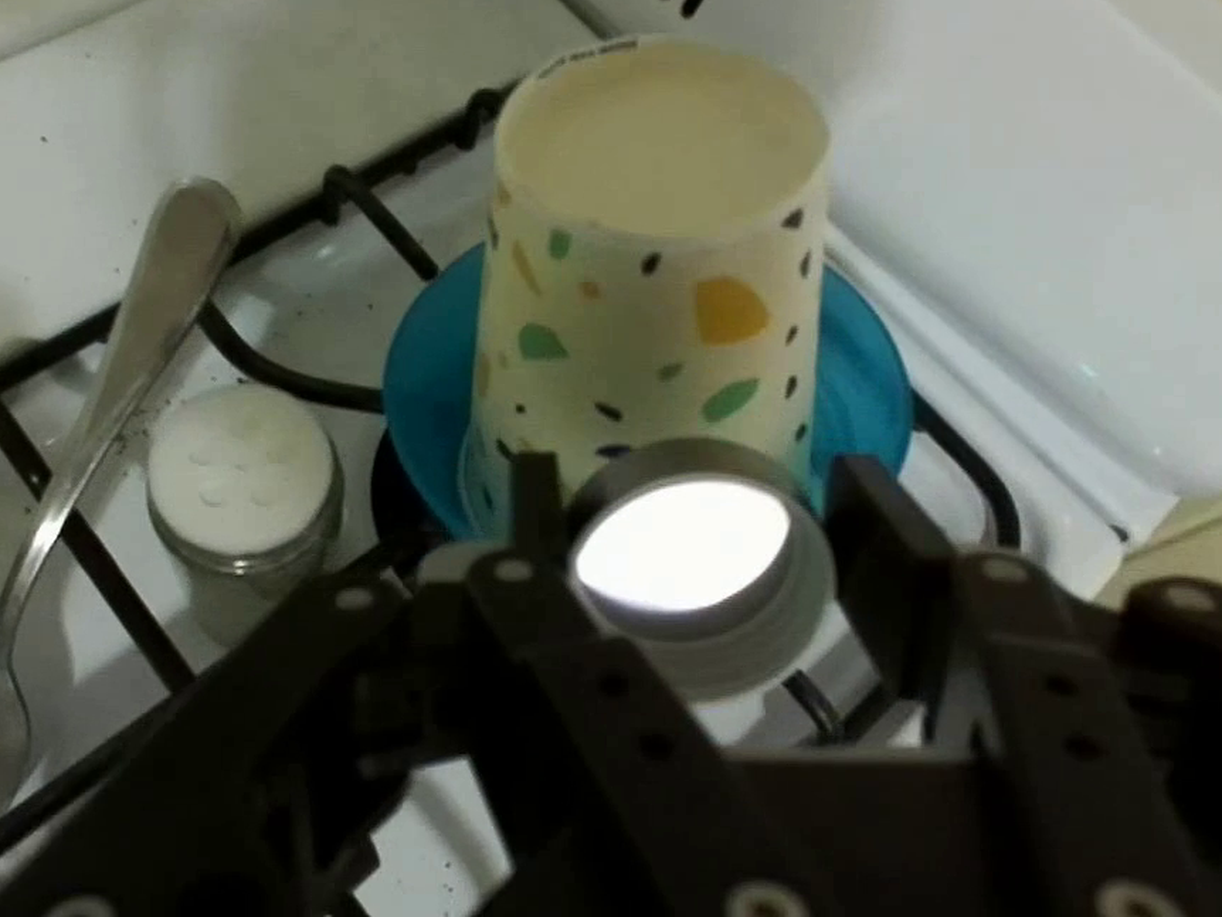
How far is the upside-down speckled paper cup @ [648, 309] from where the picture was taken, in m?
0.178 m from the camera.
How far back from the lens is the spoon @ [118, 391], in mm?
Roughly 251 mm.
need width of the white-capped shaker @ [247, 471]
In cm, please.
Approximately 4.4 cm.
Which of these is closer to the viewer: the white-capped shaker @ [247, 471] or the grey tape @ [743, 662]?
I'd say the grey tape.
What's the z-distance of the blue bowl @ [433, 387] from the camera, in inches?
It's roughly 9.5 in from the lens.
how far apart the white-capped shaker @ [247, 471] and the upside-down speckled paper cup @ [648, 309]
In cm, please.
Looks like 9.3 cm.
